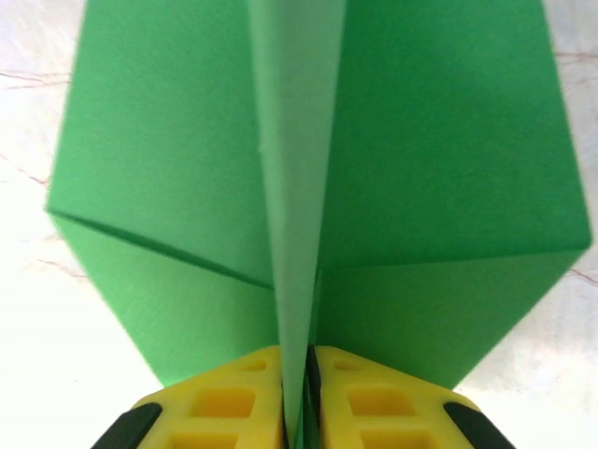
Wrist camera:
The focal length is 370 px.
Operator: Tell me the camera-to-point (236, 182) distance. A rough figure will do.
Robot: 8 cm or so.
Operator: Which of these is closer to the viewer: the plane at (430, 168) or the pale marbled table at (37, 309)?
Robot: The plane is nearer.
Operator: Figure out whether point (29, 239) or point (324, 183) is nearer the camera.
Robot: Point (324, 183) is the nearer one.
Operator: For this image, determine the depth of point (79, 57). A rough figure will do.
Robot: I'd estimate 7 cm.
